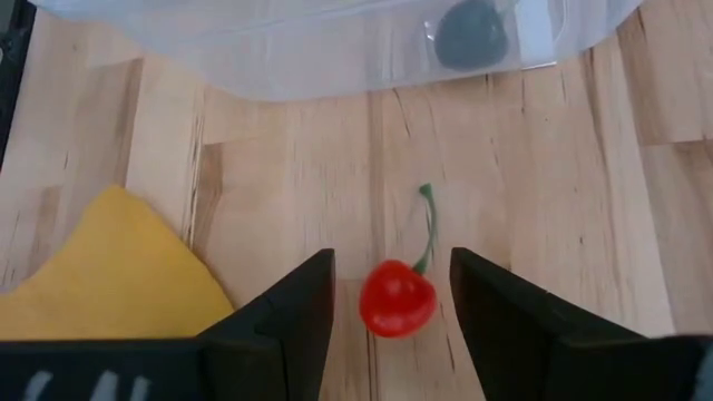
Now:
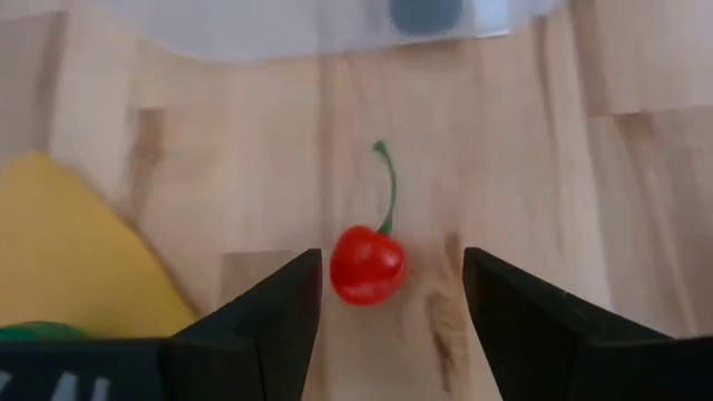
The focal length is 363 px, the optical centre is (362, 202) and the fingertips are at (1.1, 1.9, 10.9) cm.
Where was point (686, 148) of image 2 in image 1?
out of view
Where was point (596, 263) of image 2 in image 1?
[657, 295]
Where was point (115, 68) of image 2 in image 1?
[183, 108]
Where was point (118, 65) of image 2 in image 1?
[186, 105]
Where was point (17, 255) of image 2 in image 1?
[99, 278]
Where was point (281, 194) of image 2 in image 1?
[333, 225]
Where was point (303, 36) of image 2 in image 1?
[351, 74]
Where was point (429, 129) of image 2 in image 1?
[476, 162]
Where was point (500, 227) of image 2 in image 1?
[551, 259]
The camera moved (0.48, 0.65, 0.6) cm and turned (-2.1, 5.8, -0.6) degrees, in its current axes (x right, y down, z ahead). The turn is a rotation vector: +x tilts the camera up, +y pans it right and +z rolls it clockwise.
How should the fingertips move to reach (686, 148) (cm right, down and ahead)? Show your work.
Same point in image 1: out of view, so can't triangulate
Estimated depth ≈ 11.7 cm
Right of the camera ≈ 10.6 cm
Down from the camera ≈ -1.8 cm
From the fingertips = (right, down, depth) - fingertips = (10.6, -1.8, 11.7) - (1.1, 1.9, 10.9) = (9.5, -3.7, 0.8) cm
Would closing now pinch that exact spot? no
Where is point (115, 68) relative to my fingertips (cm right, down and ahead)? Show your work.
Same point in image 1: (183, 108)
Lens distortion: small, but the shift is too small to rely on once the turn is undone
Estimated depth ≈ 16.5 cm
Right of the camera ≈ -11.4 cm
Down from the camera ≈ -6.2 cm
From the fingertips = (right, down, depth) - fingertips = (-11.4, -6.2, 16.5) - (1.1, 1.9, 10.9) = (-12.5, -8.1, 5.6) cm
Would closing now pinch that exact spot? no
